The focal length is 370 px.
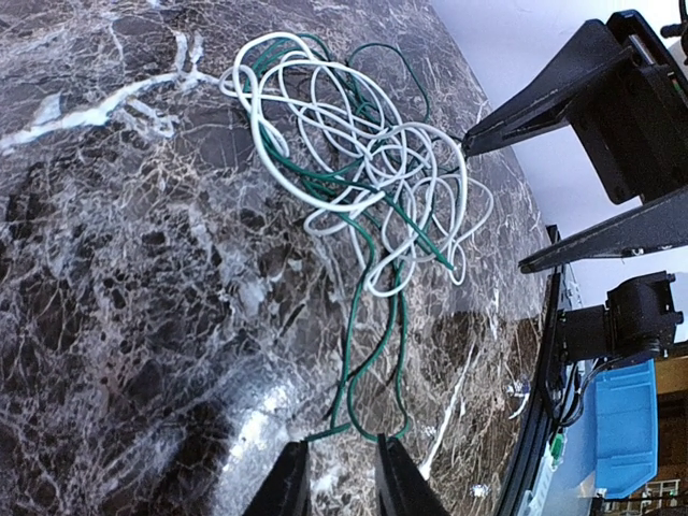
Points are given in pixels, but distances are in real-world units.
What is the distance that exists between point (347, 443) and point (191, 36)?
0.608 ft

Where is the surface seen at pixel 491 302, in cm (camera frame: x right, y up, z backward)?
(12.1, -3.3, -26.6)

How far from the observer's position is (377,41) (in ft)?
0.797

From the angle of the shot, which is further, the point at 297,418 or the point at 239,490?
the point at 297,418

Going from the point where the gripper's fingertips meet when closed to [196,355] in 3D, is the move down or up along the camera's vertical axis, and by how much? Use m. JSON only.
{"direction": "up", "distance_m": 0.024}

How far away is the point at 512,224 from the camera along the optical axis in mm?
346

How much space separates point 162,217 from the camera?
0.362ft

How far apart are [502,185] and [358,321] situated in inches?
10.82

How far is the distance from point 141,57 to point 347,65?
5.11 inches

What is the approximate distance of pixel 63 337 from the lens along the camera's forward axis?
0.081 metres

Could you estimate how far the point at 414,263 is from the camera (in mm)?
199

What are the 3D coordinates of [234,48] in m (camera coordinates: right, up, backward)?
(-0.046, 0.096, -0.146)

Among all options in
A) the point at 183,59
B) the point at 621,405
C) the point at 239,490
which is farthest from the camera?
the point at 621,405

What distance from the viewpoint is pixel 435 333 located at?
7.95 inches

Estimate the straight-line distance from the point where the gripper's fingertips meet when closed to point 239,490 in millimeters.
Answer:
44

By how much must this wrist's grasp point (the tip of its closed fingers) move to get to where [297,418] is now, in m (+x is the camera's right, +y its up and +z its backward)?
(-0.016, -0.005, -0.036)

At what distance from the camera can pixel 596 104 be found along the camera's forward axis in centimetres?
13.0

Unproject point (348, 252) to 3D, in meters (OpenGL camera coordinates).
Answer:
(0.006, 0.003, -0.167)

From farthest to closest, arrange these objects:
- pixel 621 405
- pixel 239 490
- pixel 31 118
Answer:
pixel 621 405 → pixel 239 490 → pixel 31 118

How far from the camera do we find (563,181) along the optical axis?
48.0cm

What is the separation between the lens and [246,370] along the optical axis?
11.9 cm

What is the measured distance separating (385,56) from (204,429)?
25.8 cm

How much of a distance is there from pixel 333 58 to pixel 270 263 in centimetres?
13.7

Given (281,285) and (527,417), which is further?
(527,417)

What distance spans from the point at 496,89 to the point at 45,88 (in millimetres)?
529

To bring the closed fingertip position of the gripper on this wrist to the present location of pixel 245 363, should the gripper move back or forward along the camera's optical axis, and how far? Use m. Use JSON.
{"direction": "forward", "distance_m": 0.027}
